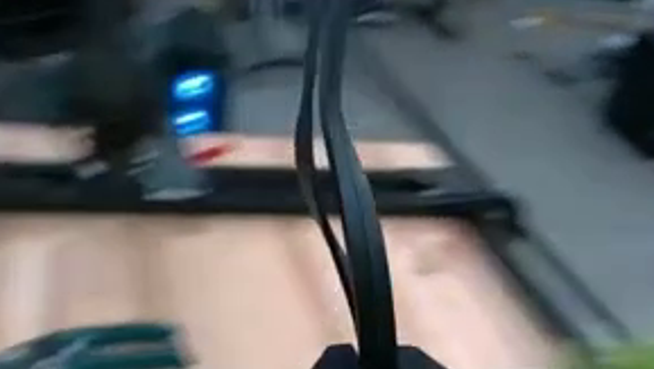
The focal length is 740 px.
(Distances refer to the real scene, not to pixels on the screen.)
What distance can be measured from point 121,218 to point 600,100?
3756 mm

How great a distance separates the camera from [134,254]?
64.2 cm

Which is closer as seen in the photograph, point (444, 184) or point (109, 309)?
point (109, 309)

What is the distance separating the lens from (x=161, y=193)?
70.0cm

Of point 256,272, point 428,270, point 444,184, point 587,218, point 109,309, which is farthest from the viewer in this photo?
point 587,218

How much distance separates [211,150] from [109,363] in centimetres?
35.1

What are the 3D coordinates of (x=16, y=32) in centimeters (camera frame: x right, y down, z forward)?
(-8.9, -4.3, 21.5)

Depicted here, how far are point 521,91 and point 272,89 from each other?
1427 millimetres

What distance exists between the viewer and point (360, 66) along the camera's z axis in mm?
3869

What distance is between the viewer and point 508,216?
79.4cm

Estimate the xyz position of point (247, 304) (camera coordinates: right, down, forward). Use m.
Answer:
(-0.066, 0.100, 0.609)

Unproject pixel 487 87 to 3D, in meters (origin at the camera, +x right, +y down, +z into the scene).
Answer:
(0.834, -0.497, 3.915)

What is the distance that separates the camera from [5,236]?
2.078 feet

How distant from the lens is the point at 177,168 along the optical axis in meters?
0.731

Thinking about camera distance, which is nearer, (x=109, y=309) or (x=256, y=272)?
(x=109, y=309)

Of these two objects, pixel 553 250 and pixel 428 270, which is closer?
pixel 428 270

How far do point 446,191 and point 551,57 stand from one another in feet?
13.194

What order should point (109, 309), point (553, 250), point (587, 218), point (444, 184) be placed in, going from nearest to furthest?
point (109, 309) → point (444, 184) → point (553, 250) → point (587, 218)

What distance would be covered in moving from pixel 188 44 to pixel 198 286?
67.43 inches

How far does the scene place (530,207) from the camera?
276.7 centimetres

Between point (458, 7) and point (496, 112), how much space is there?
172.5cm

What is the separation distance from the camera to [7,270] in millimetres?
592

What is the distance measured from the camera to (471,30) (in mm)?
4825
